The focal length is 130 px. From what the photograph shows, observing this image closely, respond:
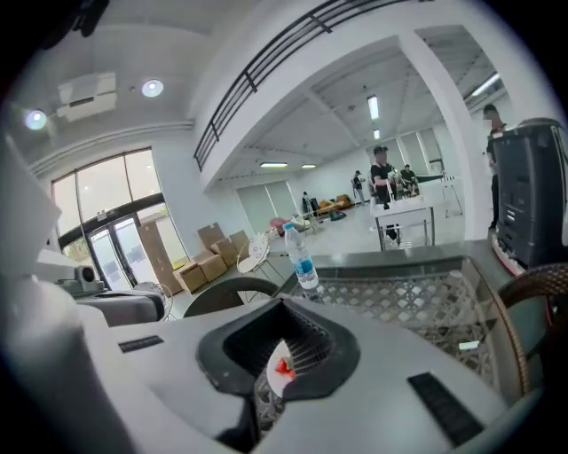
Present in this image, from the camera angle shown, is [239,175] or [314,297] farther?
[239,175]

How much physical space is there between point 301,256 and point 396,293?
265 millimetres

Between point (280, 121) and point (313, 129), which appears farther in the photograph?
point (313, 129)

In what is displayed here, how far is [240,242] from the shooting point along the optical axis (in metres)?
3.622

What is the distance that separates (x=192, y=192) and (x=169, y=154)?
1264 mm

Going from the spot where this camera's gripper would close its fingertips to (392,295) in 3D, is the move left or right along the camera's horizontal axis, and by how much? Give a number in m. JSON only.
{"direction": "right", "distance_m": 0.264}

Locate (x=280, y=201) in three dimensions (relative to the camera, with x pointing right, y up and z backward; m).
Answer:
(-0.189, 1.180, -5.457)

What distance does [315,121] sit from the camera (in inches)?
93.04

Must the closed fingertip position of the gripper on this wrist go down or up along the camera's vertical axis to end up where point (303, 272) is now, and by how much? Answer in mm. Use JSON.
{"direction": "down", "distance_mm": 73}

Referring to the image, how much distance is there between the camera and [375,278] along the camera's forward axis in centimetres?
32.4

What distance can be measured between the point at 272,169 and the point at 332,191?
106.68 inches

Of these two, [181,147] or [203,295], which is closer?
[203,295]

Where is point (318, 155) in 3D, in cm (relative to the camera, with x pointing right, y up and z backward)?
(126.3, 281.5, -459.1)

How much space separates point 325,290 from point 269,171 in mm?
4989

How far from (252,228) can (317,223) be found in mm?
2287

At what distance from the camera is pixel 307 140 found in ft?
10.509

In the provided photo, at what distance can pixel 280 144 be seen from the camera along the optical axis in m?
2.996

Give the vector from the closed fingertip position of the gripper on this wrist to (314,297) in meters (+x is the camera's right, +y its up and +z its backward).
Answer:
(0.096, -0.147, -0.263)

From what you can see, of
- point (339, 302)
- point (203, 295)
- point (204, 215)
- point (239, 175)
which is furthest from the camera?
point (239, 175)

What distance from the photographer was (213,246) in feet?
9.323

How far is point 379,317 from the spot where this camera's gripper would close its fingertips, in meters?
0.272

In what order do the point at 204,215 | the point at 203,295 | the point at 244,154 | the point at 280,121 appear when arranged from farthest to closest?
the point at 204,215 → the point at 244,154 → the point at 280,121 → the point at 203,295

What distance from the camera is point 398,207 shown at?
1140 mm

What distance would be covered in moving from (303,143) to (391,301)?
4.018 m

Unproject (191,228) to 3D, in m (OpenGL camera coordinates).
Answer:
(-2.390, 0.051, -3.039)

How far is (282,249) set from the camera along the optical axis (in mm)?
3512

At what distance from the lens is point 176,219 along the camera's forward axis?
277.8cm
